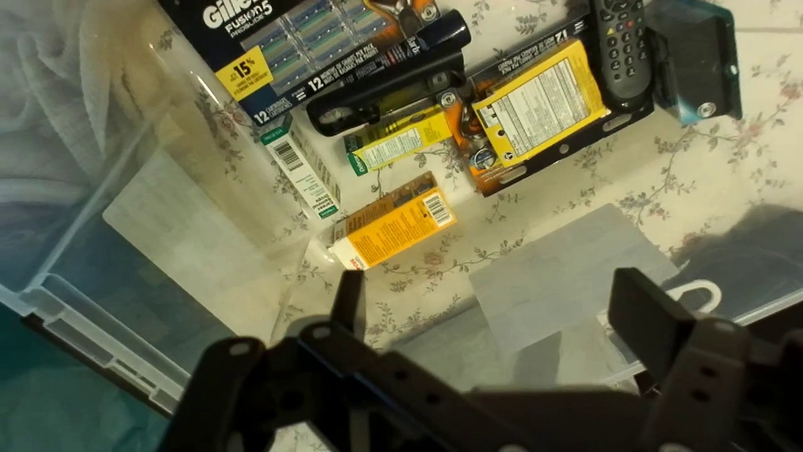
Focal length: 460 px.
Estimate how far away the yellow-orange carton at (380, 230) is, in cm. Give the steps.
Physical span ≈ 13.4 cm
Endpoints: (336, 255), (444, 196)
Span in the image = √((444 - 336)² + (255 - 196)²) = 123 px
Distance from the camera = focal length · physical span / span in the image = 460 · 13.4 / 123 = 50.1 cm
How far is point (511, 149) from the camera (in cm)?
46.7
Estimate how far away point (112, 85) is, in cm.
37.1
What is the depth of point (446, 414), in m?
0.08
